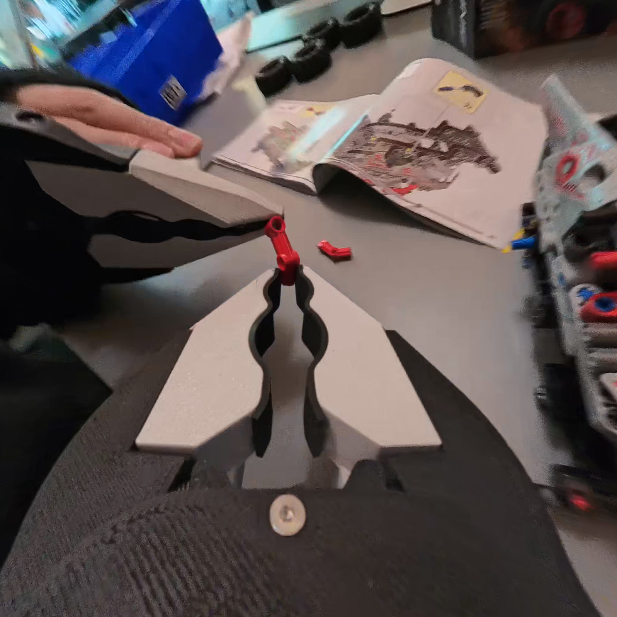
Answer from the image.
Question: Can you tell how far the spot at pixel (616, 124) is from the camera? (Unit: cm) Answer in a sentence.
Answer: The distance between the lens and the spot at pixel (616, 124) is 14.2 cm.

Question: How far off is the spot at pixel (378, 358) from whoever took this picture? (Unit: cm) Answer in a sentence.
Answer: Along the camera's viewing axis, the spot at pixel (378, 358) is 8.7 cm out.

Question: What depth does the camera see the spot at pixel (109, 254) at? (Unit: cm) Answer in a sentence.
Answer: Looking through the camera, the spot at pixel (109, 254) is about 15.3 cm away.

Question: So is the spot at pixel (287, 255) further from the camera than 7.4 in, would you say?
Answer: No

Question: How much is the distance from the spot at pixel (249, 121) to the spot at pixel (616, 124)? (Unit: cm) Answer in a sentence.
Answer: The spot at pixel (249, 121) and the spot at pixel (616, 124) sit about 40.6 cm from each other.

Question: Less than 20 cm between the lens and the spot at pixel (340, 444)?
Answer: Yes

